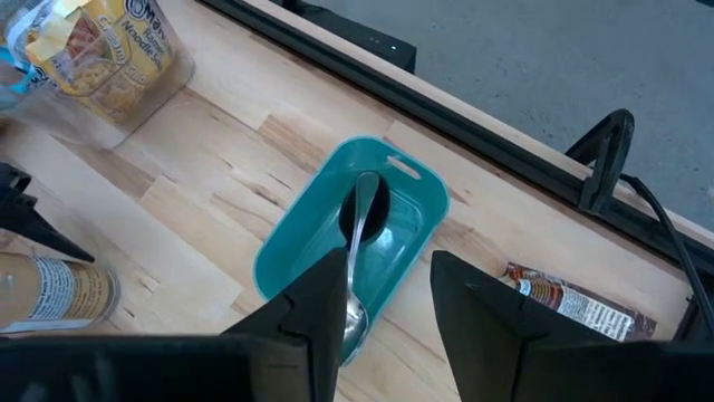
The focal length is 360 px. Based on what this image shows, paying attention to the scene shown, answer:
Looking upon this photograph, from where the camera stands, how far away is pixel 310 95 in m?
0.39

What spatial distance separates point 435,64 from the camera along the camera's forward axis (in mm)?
1356

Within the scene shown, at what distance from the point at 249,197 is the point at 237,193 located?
14mm

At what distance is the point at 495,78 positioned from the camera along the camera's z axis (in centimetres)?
131.7

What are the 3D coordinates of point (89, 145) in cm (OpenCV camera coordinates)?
(-29.2, -6.3, 39.2)

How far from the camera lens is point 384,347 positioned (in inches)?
12.18

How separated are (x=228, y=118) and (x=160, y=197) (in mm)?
107

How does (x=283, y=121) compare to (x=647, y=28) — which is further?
(x=647, y=28)

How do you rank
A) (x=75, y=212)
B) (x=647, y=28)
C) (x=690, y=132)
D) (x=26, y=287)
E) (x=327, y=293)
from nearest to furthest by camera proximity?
(x=327, y=293) → (x=26, y=287) → (x=75, y=212) → (x=690, y=132) → (x=647, y=28)

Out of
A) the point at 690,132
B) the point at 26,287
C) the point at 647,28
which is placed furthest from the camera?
the point at 647,28

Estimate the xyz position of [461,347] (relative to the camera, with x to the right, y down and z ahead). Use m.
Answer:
(0.024, 0.033, 0.082)

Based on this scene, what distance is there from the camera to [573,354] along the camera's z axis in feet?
0.15

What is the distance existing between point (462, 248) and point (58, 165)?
1.418 feet

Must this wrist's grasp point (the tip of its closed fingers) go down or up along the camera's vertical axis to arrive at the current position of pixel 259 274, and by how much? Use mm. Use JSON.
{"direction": "down", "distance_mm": 36}

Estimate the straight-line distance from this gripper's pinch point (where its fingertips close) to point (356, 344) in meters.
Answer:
0.16

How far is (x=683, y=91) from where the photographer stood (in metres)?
1.24

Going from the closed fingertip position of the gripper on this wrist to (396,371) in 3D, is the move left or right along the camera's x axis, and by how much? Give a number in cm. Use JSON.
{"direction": "right", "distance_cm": 2.2}

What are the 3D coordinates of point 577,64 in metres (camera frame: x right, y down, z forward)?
(0.800, -0.505, 1.306)

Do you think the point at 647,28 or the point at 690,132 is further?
the point at 647,28

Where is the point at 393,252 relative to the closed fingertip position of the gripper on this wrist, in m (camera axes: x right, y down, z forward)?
(0.022, 0.026, 0.218)

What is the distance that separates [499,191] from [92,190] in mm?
414

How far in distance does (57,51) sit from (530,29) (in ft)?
4.93

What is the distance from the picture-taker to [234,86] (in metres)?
0.40

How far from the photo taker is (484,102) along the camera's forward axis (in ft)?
4.24

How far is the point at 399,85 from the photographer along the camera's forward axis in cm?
36.2

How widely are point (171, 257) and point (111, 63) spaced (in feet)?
0.60

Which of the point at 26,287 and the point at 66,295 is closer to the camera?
the point at 26,287
